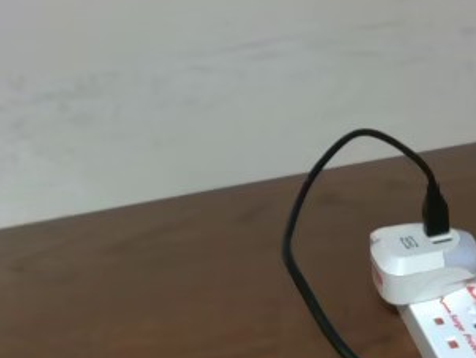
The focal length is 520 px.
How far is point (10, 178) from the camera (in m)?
0.58
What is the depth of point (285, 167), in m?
0.61
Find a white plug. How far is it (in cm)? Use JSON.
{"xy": [423, 266], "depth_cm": 33.0}
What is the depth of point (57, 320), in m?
0.44
